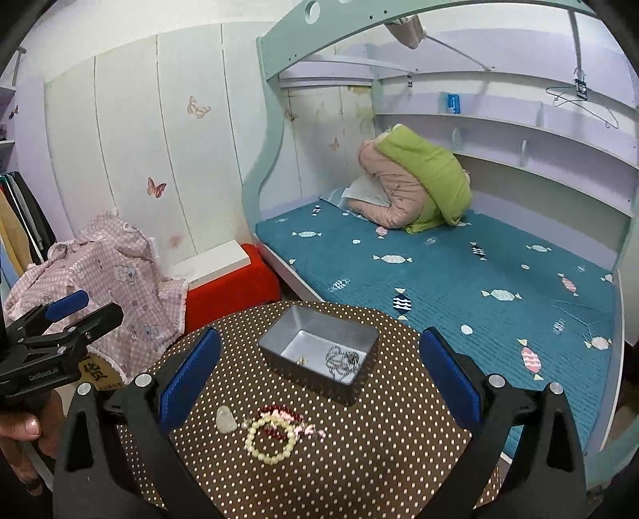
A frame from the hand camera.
Relative to the camera, the surface at (x=331, y=167) sits at a depth of 1.71 meters.
The camera is separated from the surface at (x=443, y=125) by 1.27 meters.
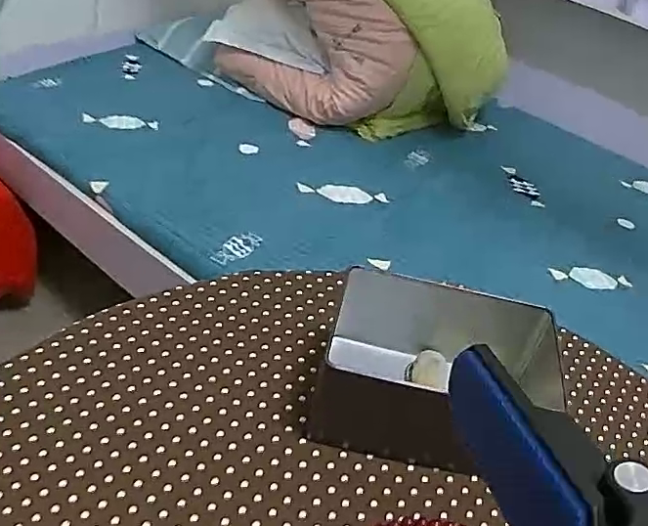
Relative to the camera, the surface at (x=605, y=397) sits at a depth of 0.42 meters.
The camera is separated from the surface at (x=69, y=46) by 1.43 meters.
